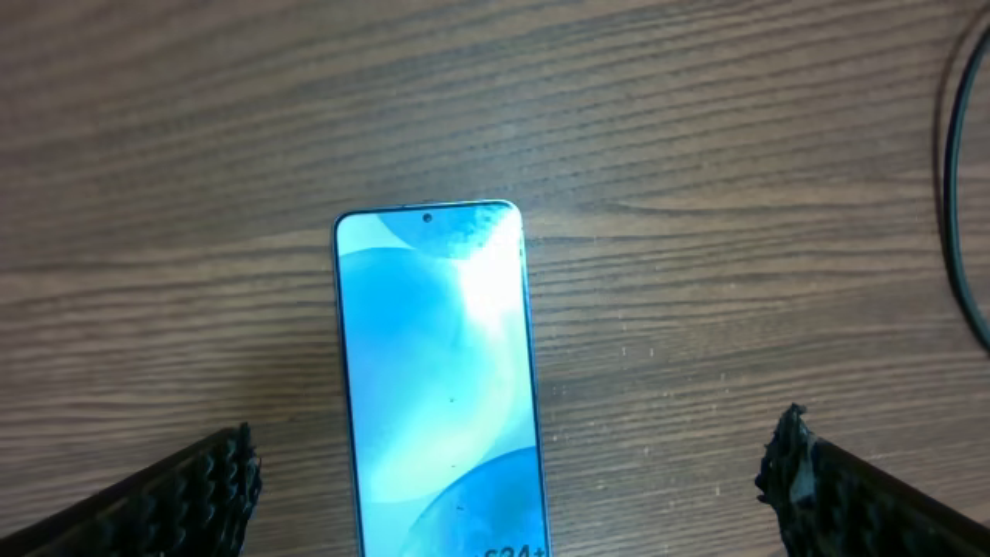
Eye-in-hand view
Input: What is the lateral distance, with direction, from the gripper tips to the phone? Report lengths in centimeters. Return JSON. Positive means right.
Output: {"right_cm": -2.1}
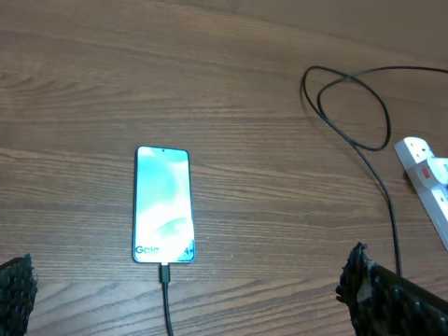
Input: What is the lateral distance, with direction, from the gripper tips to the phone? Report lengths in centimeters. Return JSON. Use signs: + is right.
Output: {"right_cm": -2.0}
